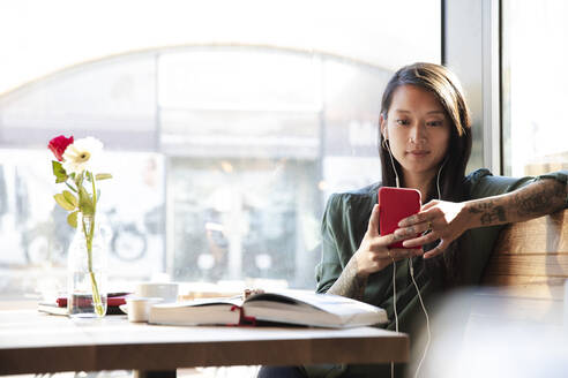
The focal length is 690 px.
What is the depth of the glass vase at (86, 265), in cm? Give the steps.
Endpoints: (87, 215), (87, 316)
Physical size ≈ 20.9 cm
Size in pixels = 316 - 215 = 101 px
Distance = focal length * physical size / size in pixels = 690 * 20.9 / 101 = 142.8 cm
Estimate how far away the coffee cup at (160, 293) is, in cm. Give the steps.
Endpoints: (135, 291), (178, 292)
Physical size ≈ 9.9 cm
Size in pixels = sqrt((178 - 135)^2 + (292 - 291)^2) = 43 px
Distance = focal length * physical size / size in pixels = 690 * 9.9 / 43 = 158.9 cm
